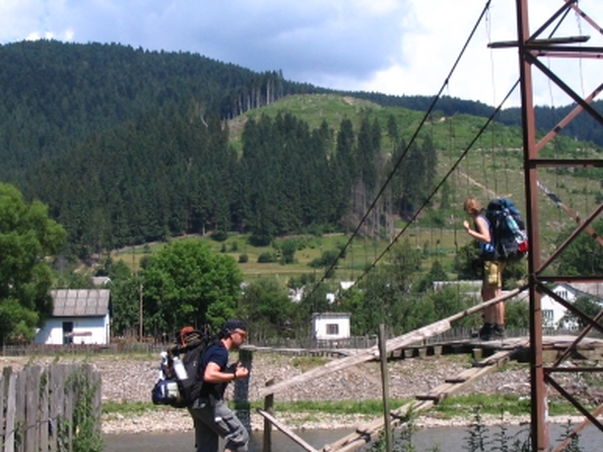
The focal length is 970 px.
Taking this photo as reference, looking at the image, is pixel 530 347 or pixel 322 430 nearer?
pixel 530 347

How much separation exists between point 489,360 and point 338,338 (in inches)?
2402

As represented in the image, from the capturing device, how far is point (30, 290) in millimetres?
67330

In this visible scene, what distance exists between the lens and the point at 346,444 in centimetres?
1127

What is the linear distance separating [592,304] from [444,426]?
39.1m

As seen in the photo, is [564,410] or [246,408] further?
[564,410]

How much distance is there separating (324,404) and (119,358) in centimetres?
1728

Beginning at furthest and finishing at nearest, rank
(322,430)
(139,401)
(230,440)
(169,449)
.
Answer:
(139,401) → (322,430) → (169,449) → (230,440)

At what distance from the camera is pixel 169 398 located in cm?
1064

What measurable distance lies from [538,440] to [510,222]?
2.96 metres

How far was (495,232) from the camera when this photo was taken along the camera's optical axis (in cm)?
1343

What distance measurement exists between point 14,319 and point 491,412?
118 ft

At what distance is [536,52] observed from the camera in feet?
41.8

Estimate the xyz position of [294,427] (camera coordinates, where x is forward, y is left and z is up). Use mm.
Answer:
(37510, 281, -7797)

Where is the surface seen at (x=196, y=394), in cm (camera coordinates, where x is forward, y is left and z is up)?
(1064, 116, -186)

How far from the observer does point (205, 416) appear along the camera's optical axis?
10.7 metres

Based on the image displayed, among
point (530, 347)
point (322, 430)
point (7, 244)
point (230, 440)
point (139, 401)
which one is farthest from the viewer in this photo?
point (7, 244)

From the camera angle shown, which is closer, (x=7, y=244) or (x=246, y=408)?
(x=246, y=408)

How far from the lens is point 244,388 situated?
13.5 meters

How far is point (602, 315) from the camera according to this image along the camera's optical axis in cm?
1324

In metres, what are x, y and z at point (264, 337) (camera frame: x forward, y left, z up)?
(79.69, 3.04, -9.14)

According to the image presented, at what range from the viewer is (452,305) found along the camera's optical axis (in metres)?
74.6

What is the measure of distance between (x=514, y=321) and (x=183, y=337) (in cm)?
6868
